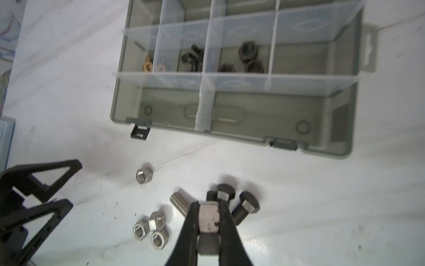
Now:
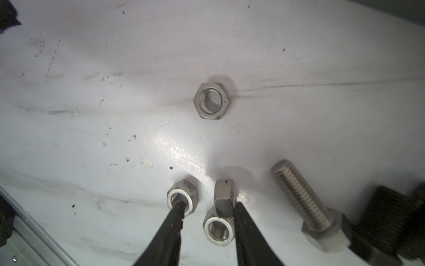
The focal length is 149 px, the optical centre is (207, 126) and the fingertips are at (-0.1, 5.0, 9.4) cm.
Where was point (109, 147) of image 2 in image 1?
[106, 214]
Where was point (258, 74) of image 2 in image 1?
[159, 158]
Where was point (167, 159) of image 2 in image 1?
[133, 210]
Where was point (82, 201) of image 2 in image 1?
[92, 257]
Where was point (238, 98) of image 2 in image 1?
[155, 170]
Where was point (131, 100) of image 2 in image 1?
[114, 185]
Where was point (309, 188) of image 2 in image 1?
[183, 201]
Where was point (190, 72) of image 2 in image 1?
[135, 164]
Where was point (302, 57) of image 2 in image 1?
[171, 148]
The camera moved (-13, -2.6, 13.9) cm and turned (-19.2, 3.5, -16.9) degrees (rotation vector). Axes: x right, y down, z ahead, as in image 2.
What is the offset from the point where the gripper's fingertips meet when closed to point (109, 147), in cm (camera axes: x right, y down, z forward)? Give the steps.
Same point in image 1: (106, 214)
Lens distortion: small, but non-square pixels can throw off triangulation
Depth ≈ 15.0 cm
Right of the camera = (x − centre x) × depth / focal length = (109 − 207) × 15.0 / 149 = -9.9 cm
Down from the camera = (y − centre y) × depth / focal length = (147 − 126) × 15.0 / 149 = 2.1 cm
Offset = (right, down, depth) − fingertips = (-9.9, 2.1, 15.0) − (-0.1, 5.0, 9.4) = (-9.8, -2.9, 5.6) cm
Between the fingers? no
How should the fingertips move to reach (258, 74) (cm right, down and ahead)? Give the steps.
Same point in image 1: (159, 158)
Lens distortion: small
With the camera's turn undone = (159, 158) rotated by (19.2, -3.5, 16.9) degrees = (149, 91)
Disparity in x = 149 − 258 = -109 px
Pixels from centre = 149 − 207 = -58 px
Depth = (focal length × move right − pixels from centre × move ahead) / disparity = (149 × (-13) − (-58) × 13.9) / (-109) = (-1937 − (-806.2)) / (-109) = -1130.8 / (-109) = 10.4 cm
Right of the camera ≈ 3.6 cm
Down from the camera ≈ -3.4 cm
Offset = (right, down, depth) − fingertips = (3.6, -3.4, 10.4) − (-0.1, 5.0, 9.4) = (3.7, -8.4, 1.0) cm
Between the fingers? no
